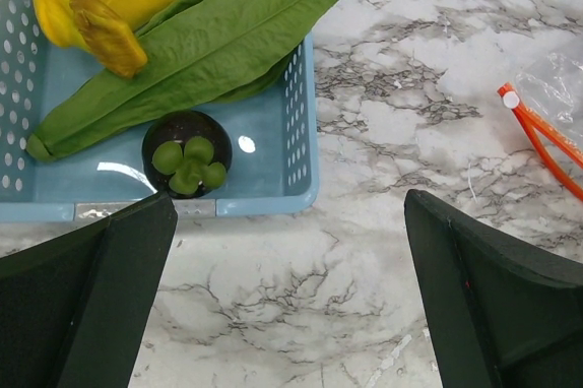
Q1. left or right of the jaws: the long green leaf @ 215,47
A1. Left.

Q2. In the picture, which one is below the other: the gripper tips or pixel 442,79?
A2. In the picture, the gripper tips are below pixel 442,79.

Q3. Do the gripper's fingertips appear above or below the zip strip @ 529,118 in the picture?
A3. The gripper's fingertips appear below the zip strip @ 529,118 in the picture.

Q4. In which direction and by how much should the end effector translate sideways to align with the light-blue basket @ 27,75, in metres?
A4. 0.200 m left.

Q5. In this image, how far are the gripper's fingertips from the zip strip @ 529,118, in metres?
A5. Close to 0.306 m.

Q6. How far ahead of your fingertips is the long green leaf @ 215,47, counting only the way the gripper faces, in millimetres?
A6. Something like 150 mm.

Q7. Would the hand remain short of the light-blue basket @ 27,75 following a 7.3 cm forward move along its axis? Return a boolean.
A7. True

